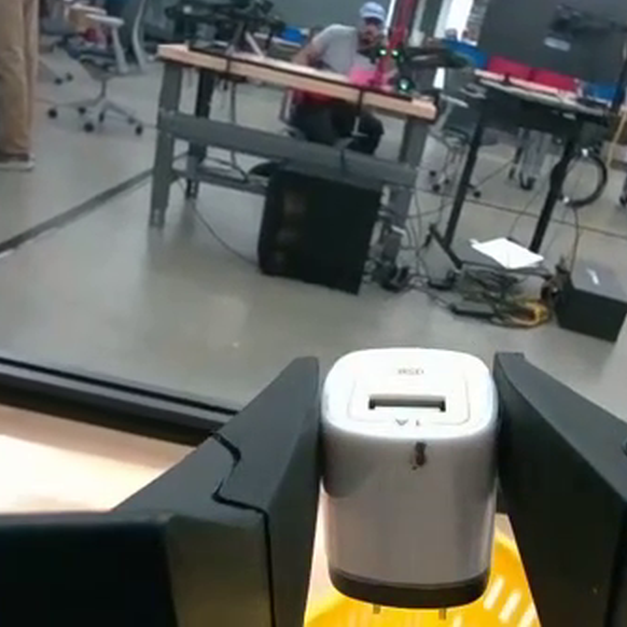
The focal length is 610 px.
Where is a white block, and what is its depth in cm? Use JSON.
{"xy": [405, 469], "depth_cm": 8.7}
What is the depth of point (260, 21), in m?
3.139
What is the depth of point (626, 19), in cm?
275.0
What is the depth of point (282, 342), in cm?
215.3
